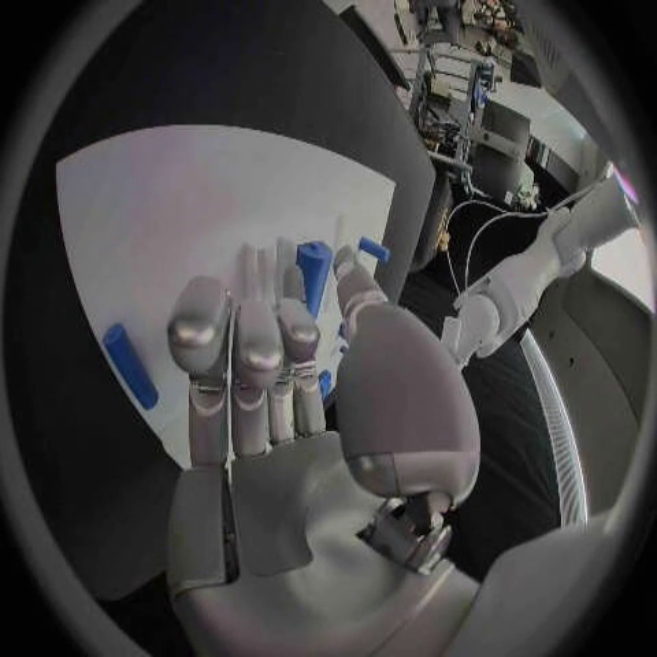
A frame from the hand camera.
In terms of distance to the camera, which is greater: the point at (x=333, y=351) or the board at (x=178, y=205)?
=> point at (x=333, y=351)
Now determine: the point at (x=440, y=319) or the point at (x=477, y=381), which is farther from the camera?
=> point at (x=440, y=319)
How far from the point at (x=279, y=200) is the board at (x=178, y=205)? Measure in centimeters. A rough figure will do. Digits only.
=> 7
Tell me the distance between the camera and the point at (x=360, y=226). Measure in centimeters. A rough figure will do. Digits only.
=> 23
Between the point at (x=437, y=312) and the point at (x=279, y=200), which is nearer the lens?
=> point at (x=279, y=200)
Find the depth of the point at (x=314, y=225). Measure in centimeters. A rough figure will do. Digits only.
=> 17
